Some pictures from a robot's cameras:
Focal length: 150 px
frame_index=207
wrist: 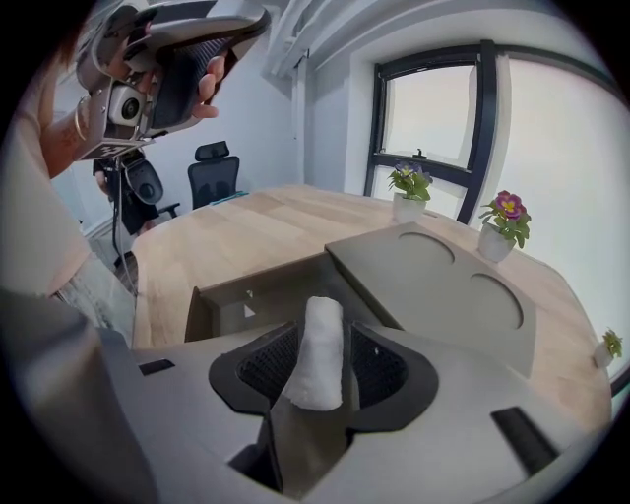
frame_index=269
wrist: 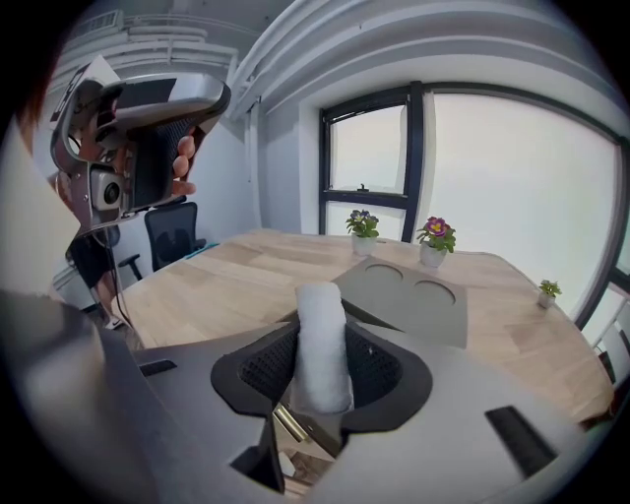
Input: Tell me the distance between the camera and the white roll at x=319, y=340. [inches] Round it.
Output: 4 inches from the camera.
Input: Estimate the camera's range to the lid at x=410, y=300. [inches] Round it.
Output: The camera is 9 inches from the lid at x=410, y=300.
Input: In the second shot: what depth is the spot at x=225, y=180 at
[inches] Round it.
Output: It's about 63 inches away.
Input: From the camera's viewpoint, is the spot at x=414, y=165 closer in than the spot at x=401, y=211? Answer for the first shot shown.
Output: yes
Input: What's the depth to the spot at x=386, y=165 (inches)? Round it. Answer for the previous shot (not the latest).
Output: It's roughly 45 inches from the lens.
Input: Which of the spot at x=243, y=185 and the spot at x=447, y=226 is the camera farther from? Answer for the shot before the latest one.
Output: My answer is the spot at x=243, y=185.
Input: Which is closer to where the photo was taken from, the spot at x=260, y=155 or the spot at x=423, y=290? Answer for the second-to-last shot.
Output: The spot at x=423, y=290 is the nearer one.
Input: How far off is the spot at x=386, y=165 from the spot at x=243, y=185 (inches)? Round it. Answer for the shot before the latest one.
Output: Just about 63 inches.
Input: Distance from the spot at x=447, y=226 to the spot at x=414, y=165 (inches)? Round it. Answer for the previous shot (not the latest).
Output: It comes to 9 inches.
